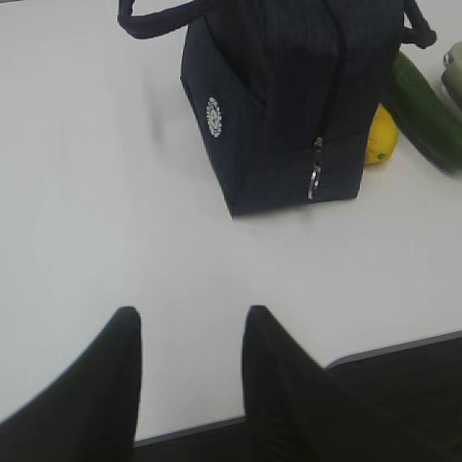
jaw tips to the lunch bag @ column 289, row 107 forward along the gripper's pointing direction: 25.1 centimeters
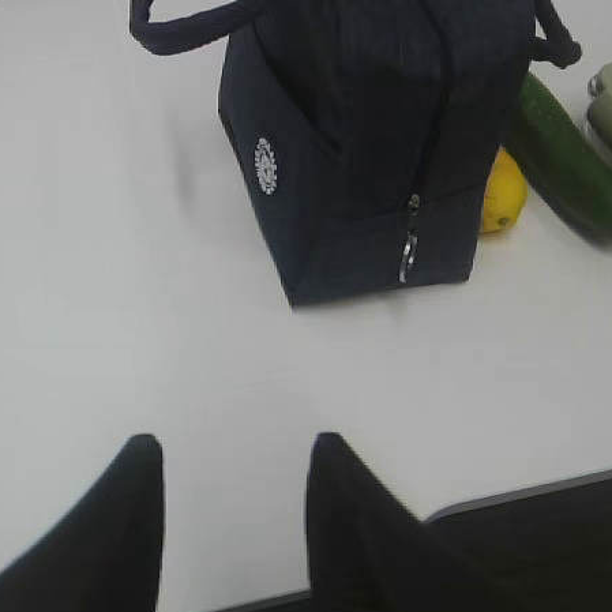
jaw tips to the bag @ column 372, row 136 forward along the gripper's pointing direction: 24.7 centimeters
